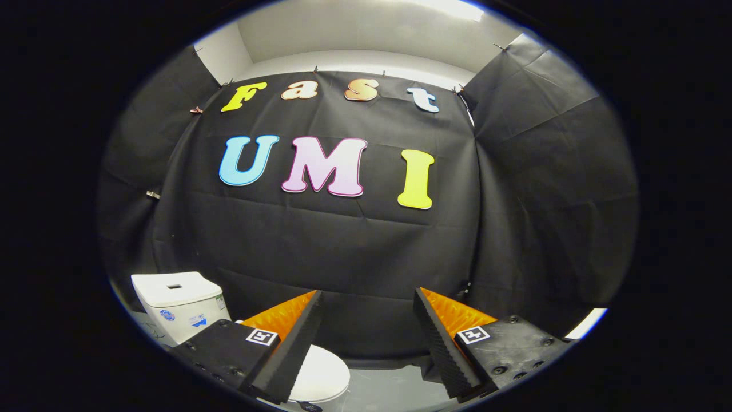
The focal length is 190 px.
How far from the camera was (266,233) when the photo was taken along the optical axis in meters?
0.703

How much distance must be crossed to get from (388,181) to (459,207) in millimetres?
360

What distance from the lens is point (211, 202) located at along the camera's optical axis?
689mm

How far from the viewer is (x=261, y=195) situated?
0.733 metres

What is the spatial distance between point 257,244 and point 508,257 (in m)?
1.060

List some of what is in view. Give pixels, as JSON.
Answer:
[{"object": "white strip", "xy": [586, 323]}, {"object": "rounded white lid", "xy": [320, 375]}, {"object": "grey floor", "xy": [389, 389]}]

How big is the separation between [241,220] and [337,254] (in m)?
0.473

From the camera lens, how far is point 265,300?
640mm

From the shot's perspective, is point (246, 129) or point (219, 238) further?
point (246, 129)

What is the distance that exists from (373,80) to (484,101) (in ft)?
2.284

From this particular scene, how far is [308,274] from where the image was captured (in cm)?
68.9

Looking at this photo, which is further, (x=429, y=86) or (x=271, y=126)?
(x=429, y=86)

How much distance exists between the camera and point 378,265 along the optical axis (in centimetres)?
72.0

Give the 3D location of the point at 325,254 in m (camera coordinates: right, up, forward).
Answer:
(-0.181, -0.188, 0.711)

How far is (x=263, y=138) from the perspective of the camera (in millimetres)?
792

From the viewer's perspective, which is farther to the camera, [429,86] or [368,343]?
[429,86]

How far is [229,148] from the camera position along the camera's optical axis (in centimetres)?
75.5

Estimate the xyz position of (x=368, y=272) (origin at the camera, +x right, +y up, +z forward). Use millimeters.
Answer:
(-13, -269, 711)
